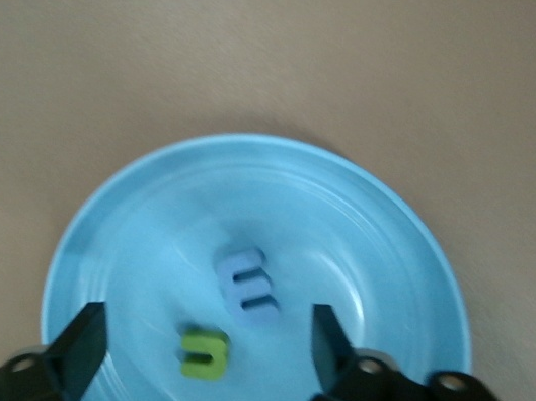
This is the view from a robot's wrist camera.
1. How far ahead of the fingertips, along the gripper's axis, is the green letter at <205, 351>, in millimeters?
33 mm
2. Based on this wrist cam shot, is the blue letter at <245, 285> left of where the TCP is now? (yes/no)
no
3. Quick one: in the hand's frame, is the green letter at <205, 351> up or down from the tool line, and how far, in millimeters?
28 mm down
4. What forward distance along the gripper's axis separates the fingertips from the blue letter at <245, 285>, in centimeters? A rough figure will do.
3 cm
